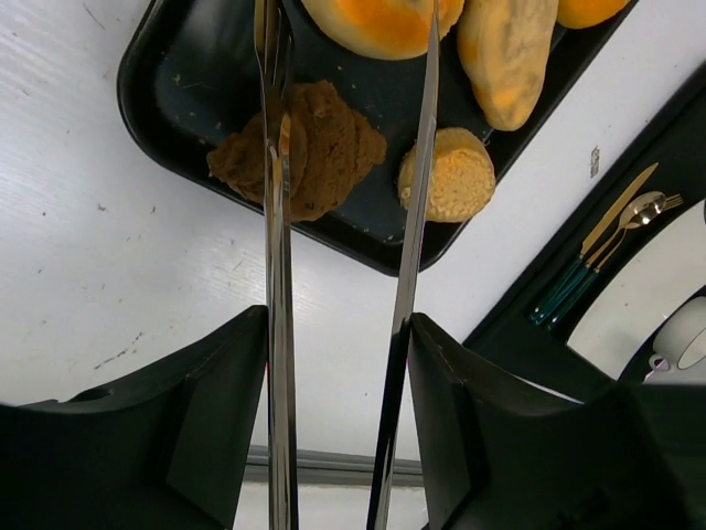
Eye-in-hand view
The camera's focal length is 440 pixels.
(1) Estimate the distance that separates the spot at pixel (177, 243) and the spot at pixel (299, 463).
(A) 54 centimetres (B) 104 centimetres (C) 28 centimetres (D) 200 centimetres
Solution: C
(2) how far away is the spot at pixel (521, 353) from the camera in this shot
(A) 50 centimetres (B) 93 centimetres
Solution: A
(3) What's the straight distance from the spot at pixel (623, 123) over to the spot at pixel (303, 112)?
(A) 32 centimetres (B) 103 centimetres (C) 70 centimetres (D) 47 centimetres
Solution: A
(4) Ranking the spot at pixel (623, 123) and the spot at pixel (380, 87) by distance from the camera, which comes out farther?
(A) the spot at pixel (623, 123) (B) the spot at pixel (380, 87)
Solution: A
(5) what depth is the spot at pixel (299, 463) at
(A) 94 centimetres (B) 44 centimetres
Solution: B
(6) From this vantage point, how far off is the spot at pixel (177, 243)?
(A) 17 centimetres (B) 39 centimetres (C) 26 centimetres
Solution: C
